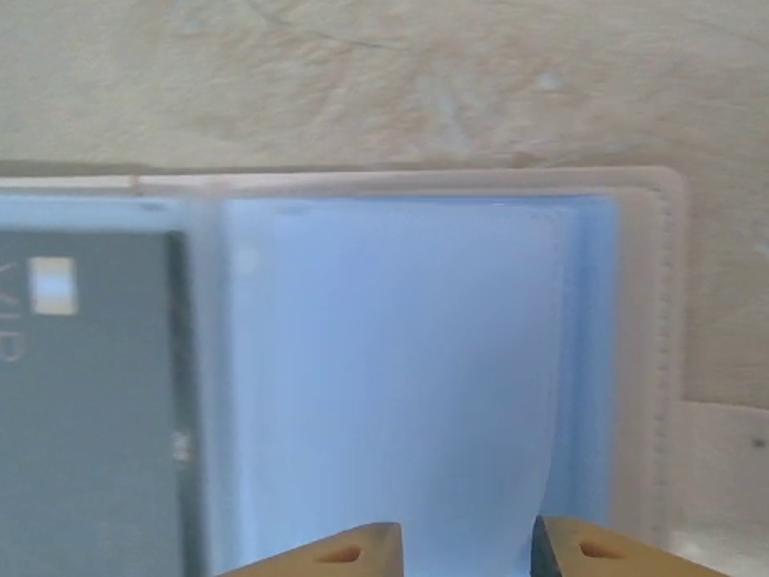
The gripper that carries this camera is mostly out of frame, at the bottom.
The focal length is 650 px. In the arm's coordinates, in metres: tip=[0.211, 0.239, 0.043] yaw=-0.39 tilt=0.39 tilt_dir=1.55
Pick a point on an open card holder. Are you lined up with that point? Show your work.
Open card holder: pixel (440, 338)
Where the gripper would land: (494, 484)
Offset right in the image ≈ -0.009 m
Offset up in the image ≈ 0.027 m
Image right, in the arm's axes = (cos(yaw), sin(yaw)) = (cos(-0.39), sin(-0.39)) = (0.925, -0.380)
Image up, in the arm's axes = (-sin(yaw), cos(yaw)) = (0.380, 0.925)
Move = offset right × image right + offset up × image up = -0.009 × (0.925, -0.380) + 0.027 × (0.380, 0.925) = (0.002, 0.028) m
New position = tip + move = (0.211, 0.239) + (0.002, 0.028) = (0.213, 0.267) m
Distance to move = √(0.002² + 0.028²) = 0.028 m
Lined up (within 0.02 m)? 0.028 ≥ 0.02, so no
